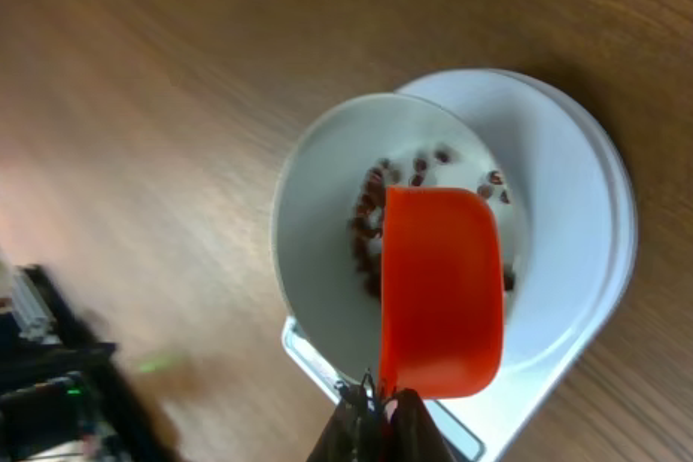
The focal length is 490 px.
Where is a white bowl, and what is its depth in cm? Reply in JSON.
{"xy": [382, 125], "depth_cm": 21.7}
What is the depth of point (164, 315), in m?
0.442
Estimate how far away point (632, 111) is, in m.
0.216
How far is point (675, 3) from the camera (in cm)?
20.3
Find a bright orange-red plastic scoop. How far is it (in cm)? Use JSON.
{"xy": [441, 270], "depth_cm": 11.8}
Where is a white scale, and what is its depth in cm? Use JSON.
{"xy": [540, 133], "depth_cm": 20.1}
